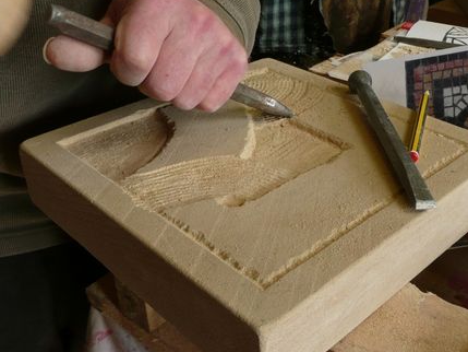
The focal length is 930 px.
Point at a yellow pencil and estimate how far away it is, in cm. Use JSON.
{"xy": [419, 127], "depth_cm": 71.7}
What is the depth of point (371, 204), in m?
0.64
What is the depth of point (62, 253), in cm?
88.6
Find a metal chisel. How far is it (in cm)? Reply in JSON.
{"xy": [105, 42], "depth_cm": 65.2}
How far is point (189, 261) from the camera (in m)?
0.59
